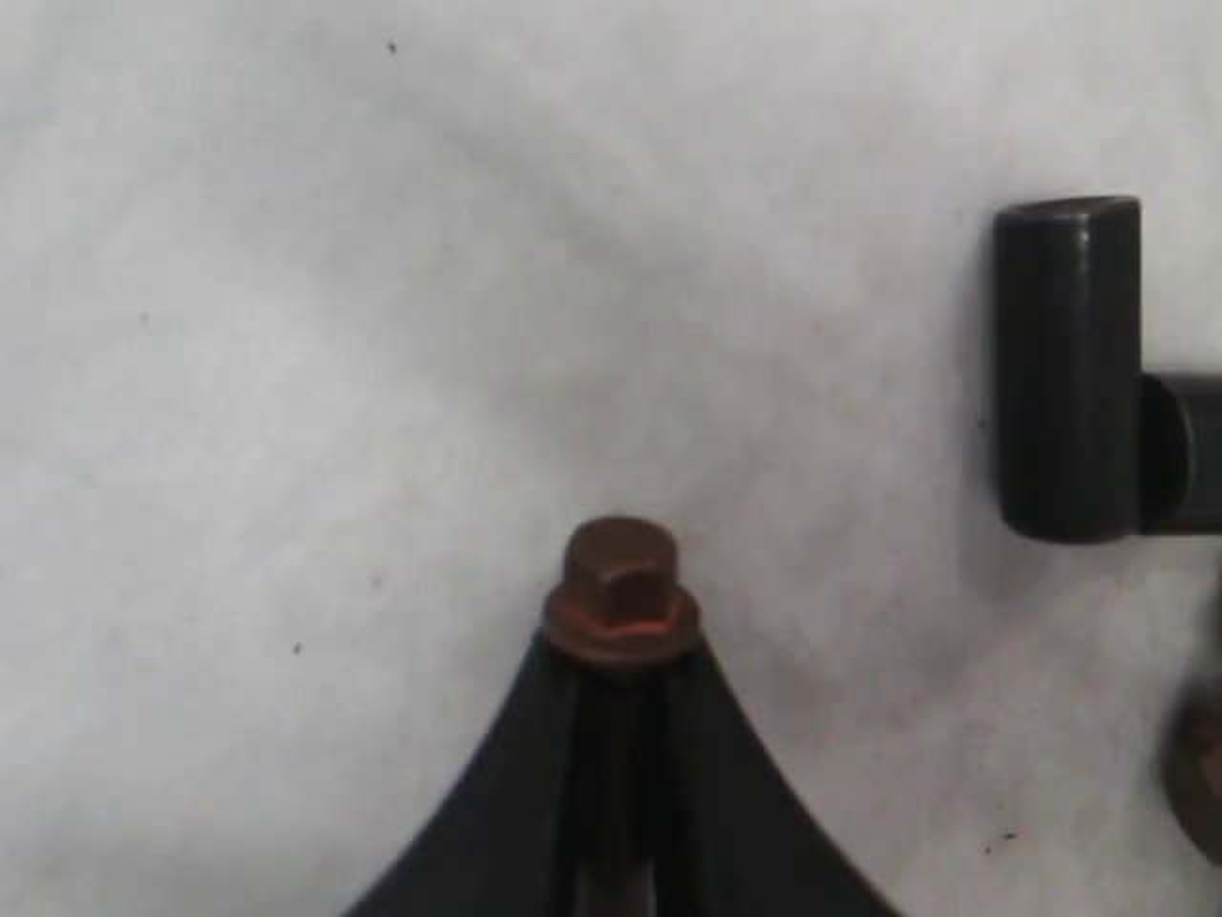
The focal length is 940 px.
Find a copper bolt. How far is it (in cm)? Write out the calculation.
Pixel: (621, 612)
Opposite edges: (622, 518), (622, 667)
Size in pixels = 667 - 518 = 149 px
Actual size ≈ 1.6 cm
Distance from the camera = focal length * actual size / size in pixels = 940 * 1.6 / 149 = 10.1 cm
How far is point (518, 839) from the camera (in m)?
0.078
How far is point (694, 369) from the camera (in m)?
0.118
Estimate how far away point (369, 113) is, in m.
0.107
